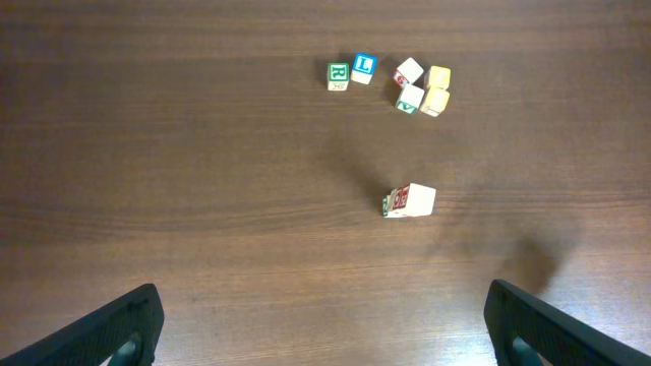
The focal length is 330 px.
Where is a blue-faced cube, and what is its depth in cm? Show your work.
Pixel: (364, 64)
Opposite edges: (359, 81), (367, 55)
Size in pixels = √((367 − 359)² + (81 − 55)²) = 27 px
Real size ≈ 4.0 cm
Depth = focal length × real size ÷ size in pixels = 330 × 4.0 ÷ 27 = 48.9 cm
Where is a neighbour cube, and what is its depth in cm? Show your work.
Pixel: (408, 72)
Opposite edges: (397, 83), (417, 63)
Size in pixels = √((417 − 397)² + (83 − 63)²) = 28 px
Real size ≈ 4.1 cm
Depth = focal length × real size ÷ size in pixels = 330 × 4.1 ÷ 28 = 48.3 cm
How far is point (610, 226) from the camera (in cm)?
51.0
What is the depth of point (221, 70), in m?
0.51
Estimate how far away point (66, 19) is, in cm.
51.1
